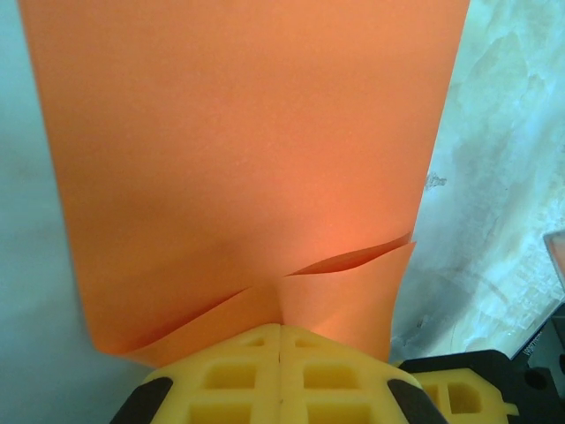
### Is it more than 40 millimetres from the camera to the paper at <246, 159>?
Yes.

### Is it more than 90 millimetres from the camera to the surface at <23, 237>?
No.

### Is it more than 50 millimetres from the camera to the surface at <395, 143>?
Yes.

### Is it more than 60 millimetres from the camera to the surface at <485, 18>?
Yes.

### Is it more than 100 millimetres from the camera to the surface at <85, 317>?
No.

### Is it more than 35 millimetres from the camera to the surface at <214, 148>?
Yes.

